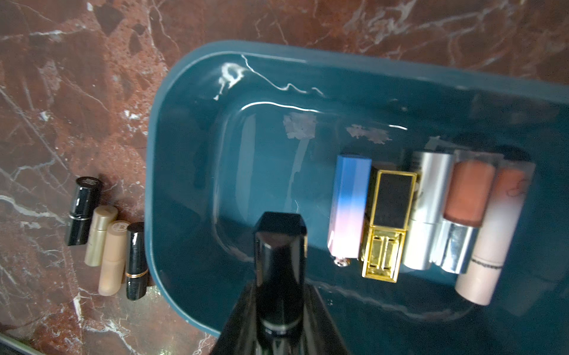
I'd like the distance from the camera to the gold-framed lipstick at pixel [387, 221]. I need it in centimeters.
The depth is 13.5 cm.
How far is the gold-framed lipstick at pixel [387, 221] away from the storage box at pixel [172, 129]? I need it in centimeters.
Around 14.9 cm, point to point.
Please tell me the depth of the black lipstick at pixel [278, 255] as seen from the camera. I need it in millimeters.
It's 69 mm away.
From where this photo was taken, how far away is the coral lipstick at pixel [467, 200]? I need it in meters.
About 0.125 m.
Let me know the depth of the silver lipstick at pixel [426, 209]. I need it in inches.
Somewhere near 5.1 in.
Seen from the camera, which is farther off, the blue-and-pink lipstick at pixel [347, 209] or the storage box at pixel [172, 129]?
Looks like the blue-and-pink lipstick.
